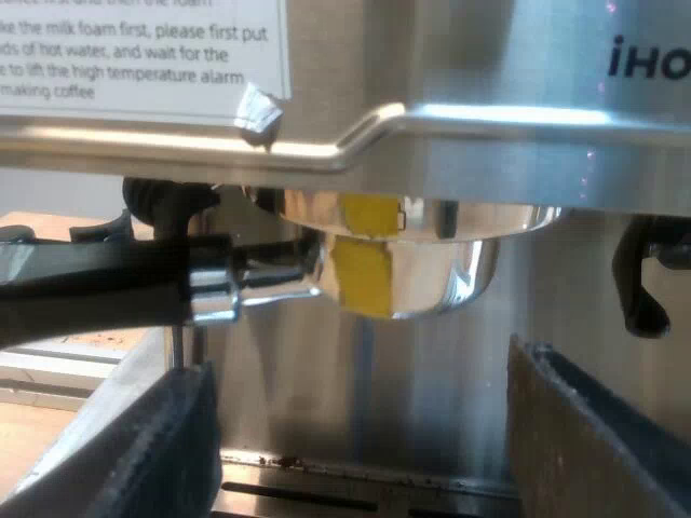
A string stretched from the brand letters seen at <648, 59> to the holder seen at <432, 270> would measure 2.8 in.
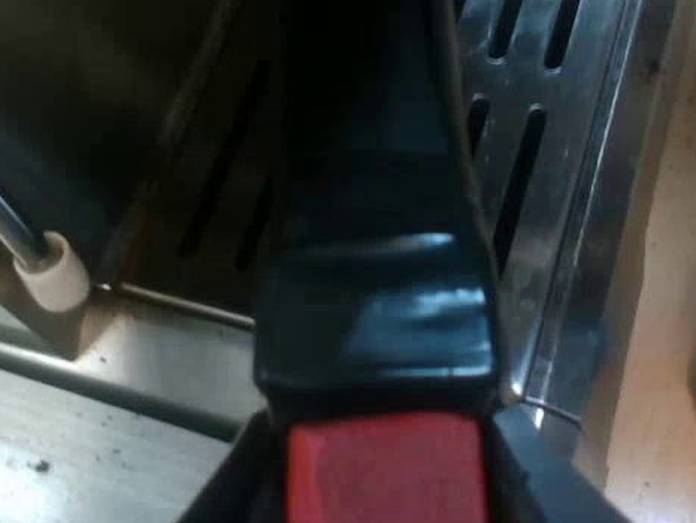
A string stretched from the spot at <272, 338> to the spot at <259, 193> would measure 6.0 in.
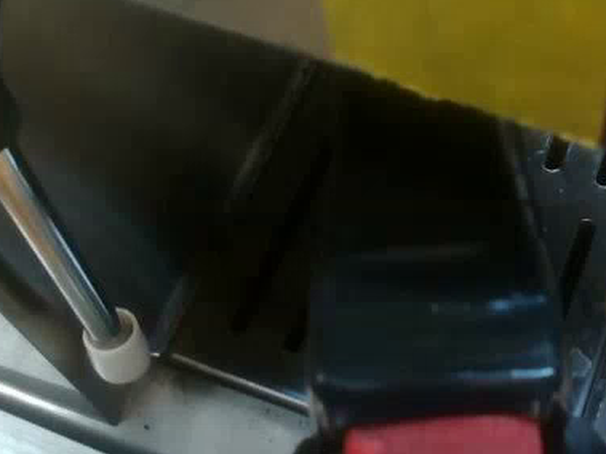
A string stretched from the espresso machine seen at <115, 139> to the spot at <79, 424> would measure 3.3 in.
